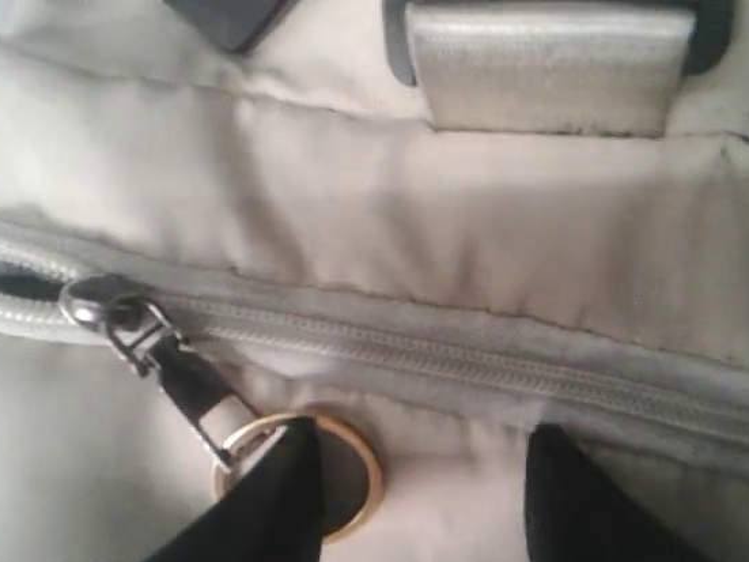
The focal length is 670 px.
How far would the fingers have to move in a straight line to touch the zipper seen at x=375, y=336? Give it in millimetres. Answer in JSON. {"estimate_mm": 28}
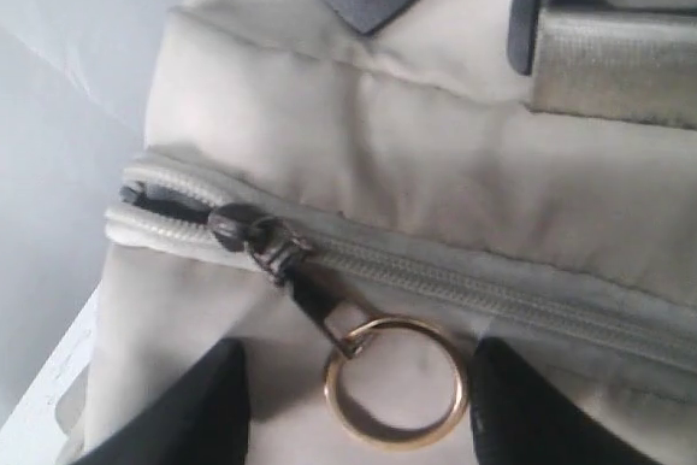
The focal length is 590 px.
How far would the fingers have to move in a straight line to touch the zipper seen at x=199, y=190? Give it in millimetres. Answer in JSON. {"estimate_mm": 50}
